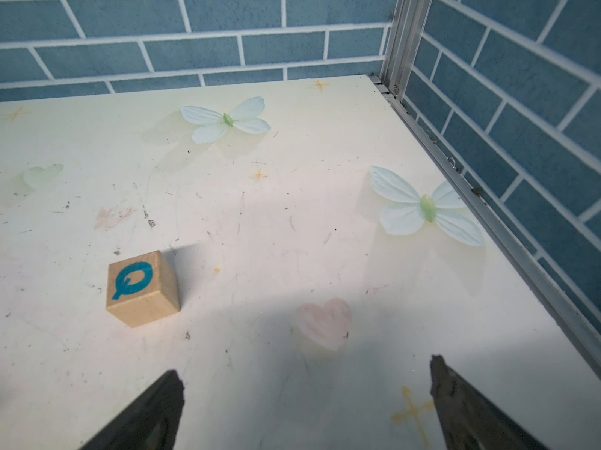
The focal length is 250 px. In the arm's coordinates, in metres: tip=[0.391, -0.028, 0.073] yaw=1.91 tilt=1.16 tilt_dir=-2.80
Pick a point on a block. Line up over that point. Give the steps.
Block: pixel (142, 296)
Going straight down, the gripper lands at: (300, 404)
Gap right in the image ≈ -0.092 m
Gap up in the image ≈ 0.044 m
Image right, in the arm's axes = (cos(yaw), sin(yaw)) = (cos(1.91), sin(1.91)) = (-0.333, 0.943)
Image up, in the arm's axes = (-sin(yaw), cos(yaw)) = (-0.943, -0.333)
Move = gap right × image right + gap up × image up = -0.092 × (-0.333, 0.943) + 0.044 × (-0.943, -0.333) = (-0.011, -0.101) m
Goal = tip + move = (0.391, -0.028) + (-0.011, -0.101) = (0.380, -0.129) m
Distance to move = √((-0.011)² + (-0.101)²) = 0.102 m
Lined up before the move (within 0.02 m)? 0.102 ≥ 0.02, so no
